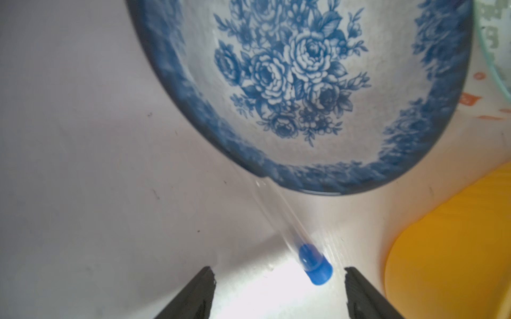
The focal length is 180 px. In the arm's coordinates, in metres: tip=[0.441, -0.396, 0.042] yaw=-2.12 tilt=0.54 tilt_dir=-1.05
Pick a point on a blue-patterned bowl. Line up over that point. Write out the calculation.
Blue-patterned bowl: at (318, 88)
Where the gripper would land: (259, 253)
Gap right in the picture: about 0.033 m
Gap up in the picture: about 0.094 m
Picture right, in the arm's axes = (cos(yaw), sin(yaw)) = (cos(-2.12), sin(-2.12)) = (-0.522, -0.853)
Picture up, in the arm's axes = (-sin(yaw), cos(yaw)) = (0.853, -0.522)
Move = gap right * picture right + gap up * picture up = 0.033 * (-0.522, -0.853) + 0.094 * (0.853, -0.522) = (0.063, -0.077) m
Target = tip + move = (0.441, -0.396) + (0.063, -0.077) = (0.504, -0.473) m
Length of the move = sqrt(0.063^2 + (-0.077)^2) = 0.099 m
Lined up already (within 0.02 m)? 0.099 >= 0.02, so no
